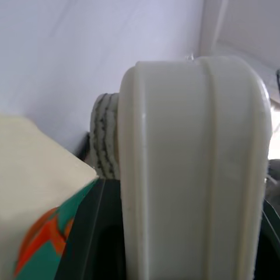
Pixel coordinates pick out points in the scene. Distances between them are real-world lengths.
dist point (x=272, y=214) to point (x=198, y=223)?
0.028 m
Give me the depth of the white box at (x=196, y=175).
0.057 m
How far away from the viewer does point (x=186, y=260) sit?
0.061 m
If I'm looking through this camera, how far away is point (x=272, y=214)?
0.069 m
